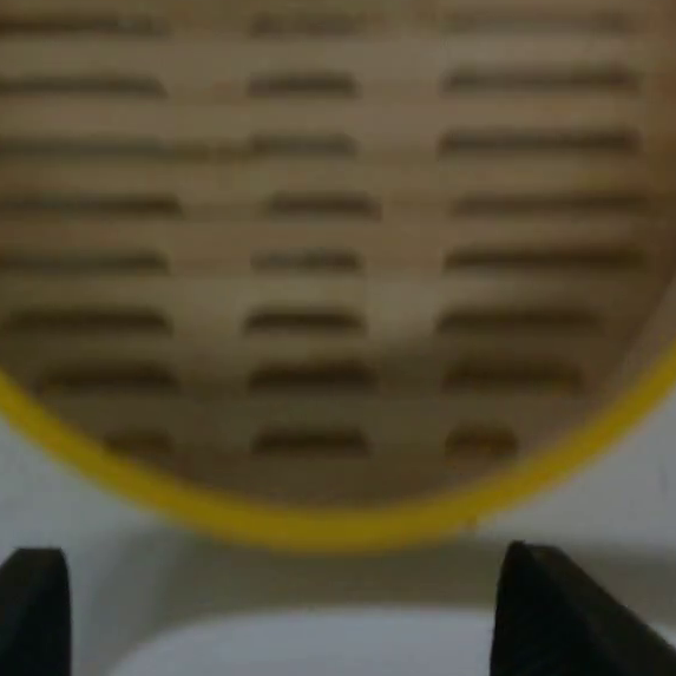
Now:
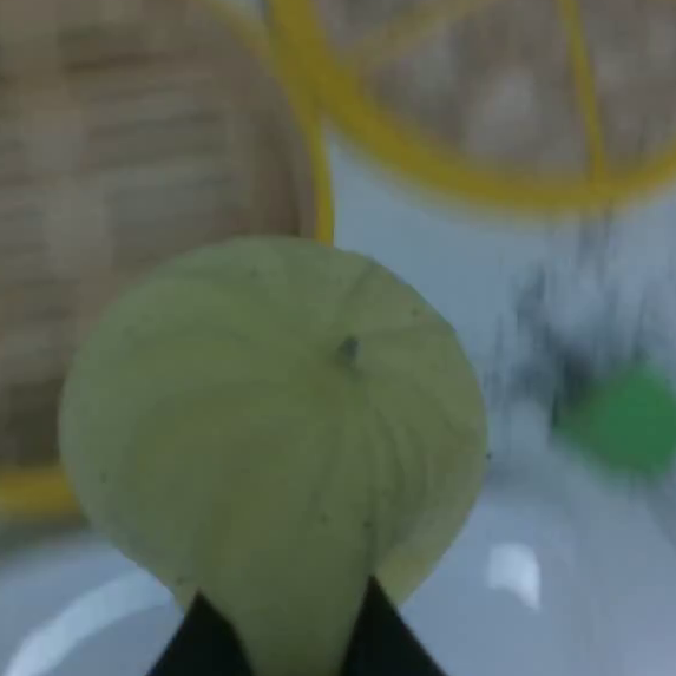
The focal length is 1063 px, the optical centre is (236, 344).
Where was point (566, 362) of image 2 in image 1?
out of view
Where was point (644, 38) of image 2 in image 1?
out of view
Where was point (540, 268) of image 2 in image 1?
out of view
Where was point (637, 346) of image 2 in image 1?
out of view
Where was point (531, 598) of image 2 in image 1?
out of view
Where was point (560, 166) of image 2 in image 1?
out of view
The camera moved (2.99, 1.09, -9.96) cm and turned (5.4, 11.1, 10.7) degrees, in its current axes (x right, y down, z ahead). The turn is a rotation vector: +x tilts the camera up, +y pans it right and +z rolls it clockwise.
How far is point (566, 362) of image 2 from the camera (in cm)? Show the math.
In image 1: out of view, so can't triangulate
Estimated depth ≈ 41.4 cm
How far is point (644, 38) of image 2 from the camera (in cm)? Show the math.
In image 1: out of view, so can't triangulate
Estimated depth ≈ 42.1 cm
